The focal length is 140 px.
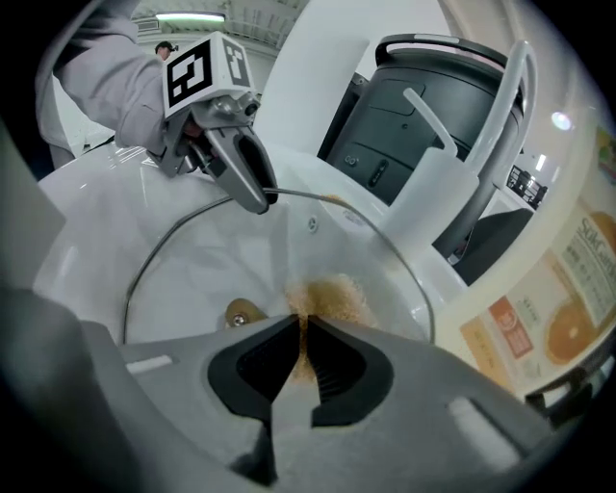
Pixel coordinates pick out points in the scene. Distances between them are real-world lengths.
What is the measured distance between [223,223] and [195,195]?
0.07m

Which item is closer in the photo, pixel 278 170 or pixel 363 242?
pixel 363 242

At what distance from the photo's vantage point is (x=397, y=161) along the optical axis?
320 millimetres

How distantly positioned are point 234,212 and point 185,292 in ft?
0.52

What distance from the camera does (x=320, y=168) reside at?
0.34m

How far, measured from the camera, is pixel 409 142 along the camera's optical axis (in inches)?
11.16

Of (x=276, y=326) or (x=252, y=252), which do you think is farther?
(x=252, y=252)

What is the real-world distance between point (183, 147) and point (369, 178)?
1.442 ft

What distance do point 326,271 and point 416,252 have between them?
100 mm

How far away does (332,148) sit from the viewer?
19.87 inches

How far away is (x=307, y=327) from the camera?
0.10 meters

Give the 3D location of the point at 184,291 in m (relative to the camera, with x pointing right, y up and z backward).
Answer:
(-0.177, -0.070, -0.172)

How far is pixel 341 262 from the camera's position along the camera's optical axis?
0.16m

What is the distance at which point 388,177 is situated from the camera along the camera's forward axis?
35.0 centimetres

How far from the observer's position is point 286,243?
0.26 metres

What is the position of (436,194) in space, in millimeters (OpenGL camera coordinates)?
(101, 38, -86)

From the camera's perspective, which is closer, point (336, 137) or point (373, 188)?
point (373, 188)
